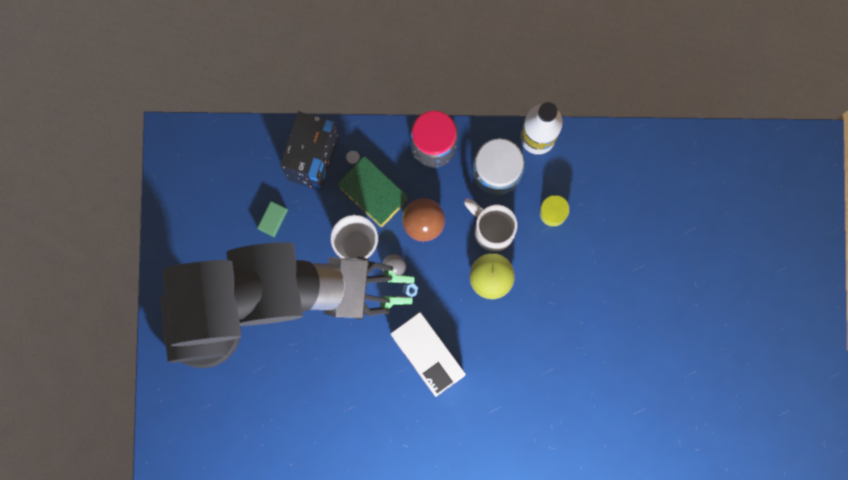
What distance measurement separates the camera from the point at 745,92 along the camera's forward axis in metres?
3.698

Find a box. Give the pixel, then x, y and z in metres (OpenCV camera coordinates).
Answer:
(427, 354), at (0.006, 0.187, 2.760)

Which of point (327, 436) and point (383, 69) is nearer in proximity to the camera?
point (327, 436)

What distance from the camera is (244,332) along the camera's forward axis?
2.843m

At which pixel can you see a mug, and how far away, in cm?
(493, 226), 285.9 cm

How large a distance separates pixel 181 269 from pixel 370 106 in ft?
4.719

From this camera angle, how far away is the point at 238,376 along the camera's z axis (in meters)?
2.835

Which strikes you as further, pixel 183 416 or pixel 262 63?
pixel 262 63

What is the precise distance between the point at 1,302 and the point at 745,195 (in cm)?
166.5

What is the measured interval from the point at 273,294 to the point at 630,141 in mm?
792

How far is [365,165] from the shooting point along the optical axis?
2.843 metres

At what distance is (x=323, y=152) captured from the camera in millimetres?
2712

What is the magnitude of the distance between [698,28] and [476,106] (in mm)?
519

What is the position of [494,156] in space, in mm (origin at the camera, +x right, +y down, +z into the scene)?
(116, -137, 2781)

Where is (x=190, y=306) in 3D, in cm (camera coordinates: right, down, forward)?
(-31.8, 9.1, 230.3)

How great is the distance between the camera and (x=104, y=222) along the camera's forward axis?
3.665 metres

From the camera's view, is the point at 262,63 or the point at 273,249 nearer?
the point at 273,249

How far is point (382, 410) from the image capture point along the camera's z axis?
282.9 centimetres

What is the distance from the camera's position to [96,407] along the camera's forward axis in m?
3.620
